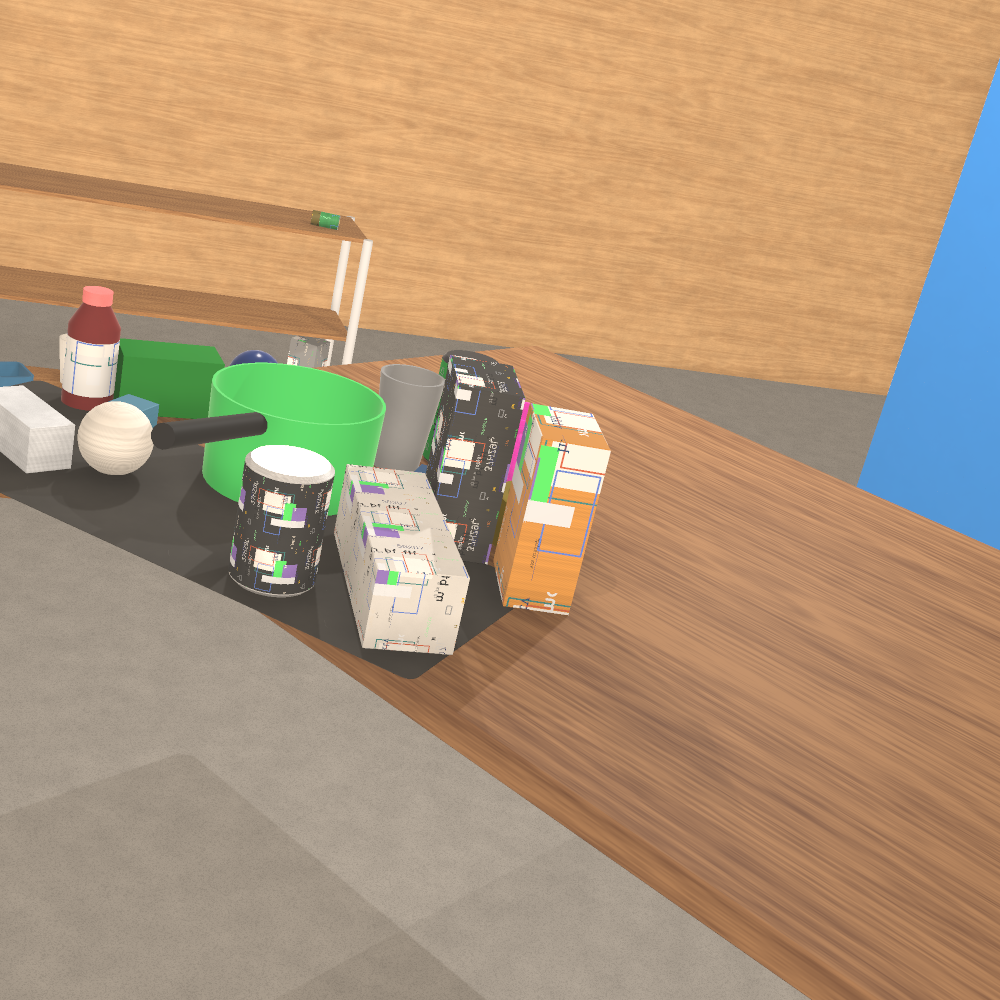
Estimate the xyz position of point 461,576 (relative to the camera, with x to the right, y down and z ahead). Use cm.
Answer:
(-3.0, 6.0, 106.5)

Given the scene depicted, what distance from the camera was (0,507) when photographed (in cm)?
295.0

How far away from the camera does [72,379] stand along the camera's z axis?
4.602 feet

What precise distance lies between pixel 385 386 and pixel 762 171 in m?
3.979

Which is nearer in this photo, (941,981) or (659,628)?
(941,981)

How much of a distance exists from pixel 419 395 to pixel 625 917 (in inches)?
42.43

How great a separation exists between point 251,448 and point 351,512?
13.8cm

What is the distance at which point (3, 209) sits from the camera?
4385 millimetres

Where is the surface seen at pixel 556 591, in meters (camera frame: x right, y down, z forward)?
(0.050, 0.081, 1.193)

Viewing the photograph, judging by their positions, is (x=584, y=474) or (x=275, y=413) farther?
(x=275, y=413)

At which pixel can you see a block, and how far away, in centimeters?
[34,432], 122.7 centimeters

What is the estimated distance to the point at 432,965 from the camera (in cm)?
191.4

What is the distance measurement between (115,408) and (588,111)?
3.821m

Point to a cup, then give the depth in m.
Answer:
(406, 414), 1.401 m

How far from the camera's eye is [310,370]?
1.394 metres

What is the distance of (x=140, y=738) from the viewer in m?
2.269

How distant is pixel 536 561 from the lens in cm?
118.0

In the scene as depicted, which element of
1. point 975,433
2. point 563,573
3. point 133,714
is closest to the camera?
point 563,573

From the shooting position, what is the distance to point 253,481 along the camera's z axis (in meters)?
1.086
